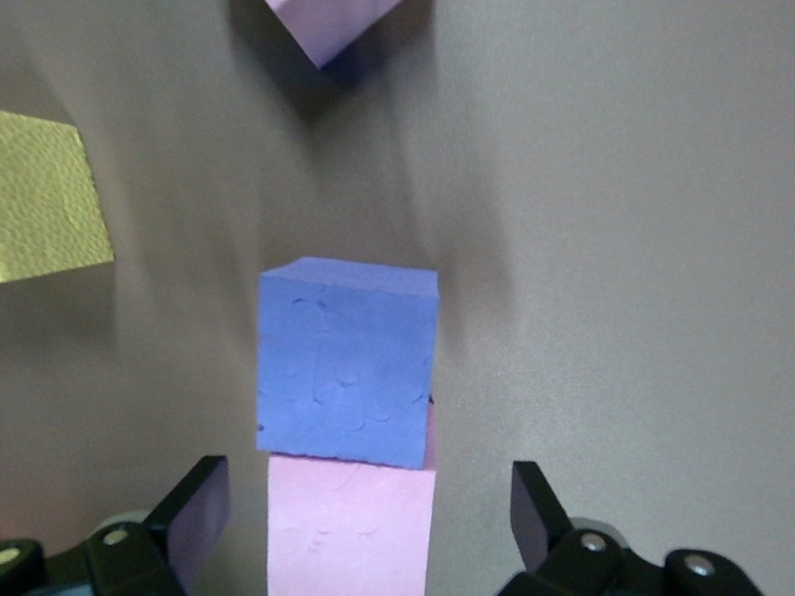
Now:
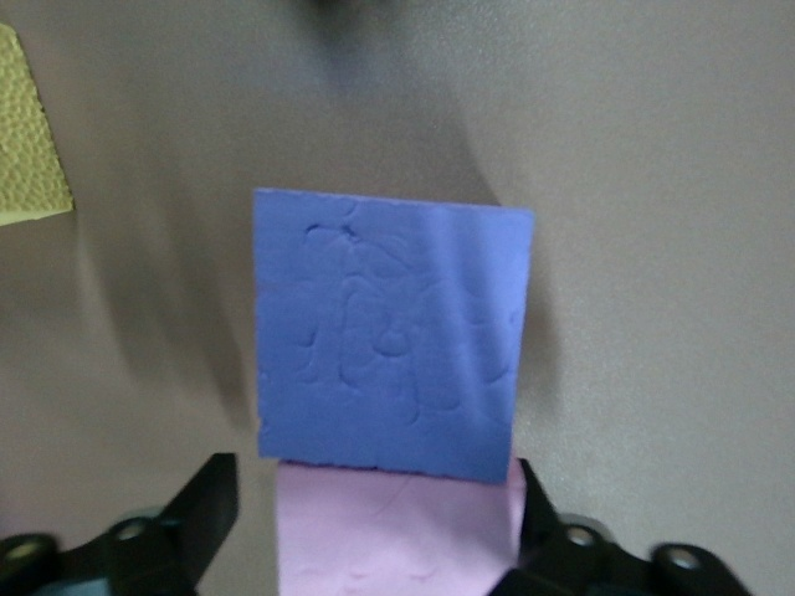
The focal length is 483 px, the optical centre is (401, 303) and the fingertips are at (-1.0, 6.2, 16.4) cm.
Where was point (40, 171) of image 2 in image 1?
[93, 234]
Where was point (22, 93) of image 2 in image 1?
[81, 175]
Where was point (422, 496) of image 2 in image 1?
[368, 477]
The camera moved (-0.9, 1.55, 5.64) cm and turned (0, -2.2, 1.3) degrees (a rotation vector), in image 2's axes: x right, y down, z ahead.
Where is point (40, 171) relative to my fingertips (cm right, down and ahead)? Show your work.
Match in image 1: (93, 234)
Lens distortion: small
Corrected for the turn = (93, 234) rotated by (0, 2.2, -1.3) degrees = (117, 242)
Disparity in x = 117 - 40 = 77 px
Pixels from centre = 117 - 401 = -284 px
Depth = (focal length · move right - pixels from centre · move ahead) / disparity = (483 · (-0.9) - (-284) · 5.64) / 77 = (-434.7 - (-1601.76)) / 77 = 1167.06 / 77 = 15.2 cm
Right of the camera = (x - centre x) · depth / focal length = (40 - 401) · 15.2 / 483 = -11.4 cm
Down from the camera = (y - centre y) · depth / focal length = (171 - 303) · 15.2 / 483 = -4.2 cm
From the fingertips = (right, down, depth) - fingertips = (-11.4, -4.2, 15.2) - (-1.0, 6.2, 16.4) = (-10.4, -10.4, -1.2) cm
Is that point where the fingertips would close? no
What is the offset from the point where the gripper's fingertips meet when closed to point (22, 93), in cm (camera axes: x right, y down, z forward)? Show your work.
Match in image 1: (81, 175)
Lens distortion: small
Corrected for the turn = (81, 175) rotated by (0, 2.2, -1.3) degrees = (104, 185)
Disparity in y = 185 - 93 = 92 px
Pixels from centre = 185 - 303 = -118 px
Depth = (focal length · move down - pixels from centre · move ahead) / disparity = (483 · 1.55 - (-118) · 5.64) / 92 = (748.65 - (-665.52)) / 92 = 1414.17 / 92 = 15.4 cm
Right of the camera ≈ -12.2 cm
Down from the camera ≈ -6.8 cm
From the fingertips = (right, down, depth) - fingertips = (-12.2, -6.8, 15.4) - (-1.0, 6.2, 16.4) = (-11.2, -13.0, -1.0) cm
Is that point where the fingertips would close? no
